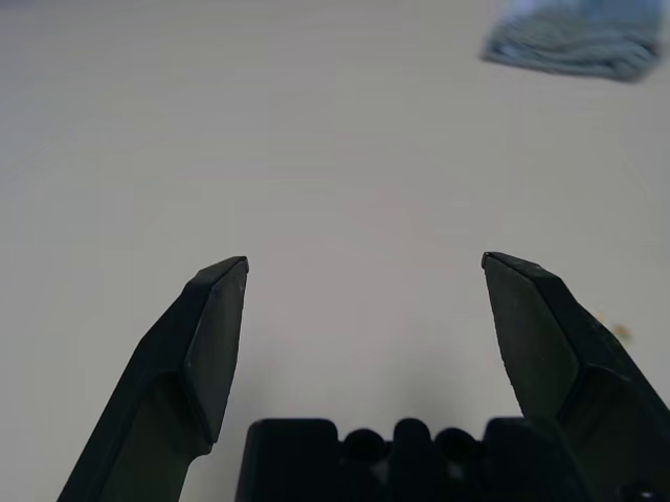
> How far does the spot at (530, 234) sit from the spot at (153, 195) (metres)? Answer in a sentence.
The distance from the spot at (153, 195) to the spot at (530, 234) is 0.276 metres.
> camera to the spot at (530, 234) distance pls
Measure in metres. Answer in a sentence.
The spot at (530, 234) sits 0.258 metres from the camera.
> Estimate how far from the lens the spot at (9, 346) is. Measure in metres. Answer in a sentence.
The scene depth at the spot at (9, 346) is 0.230 metres.
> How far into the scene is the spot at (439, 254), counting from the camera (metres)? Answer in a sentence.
The estimated depth of the spot at (439, 254) from the camera is 0.253 metres.
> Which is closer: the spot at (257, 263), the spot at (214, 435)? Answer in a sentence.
Looking at the spot at (257, 263) and the spot at (214, 435), the camera sits closer to the spot at (214, 435).
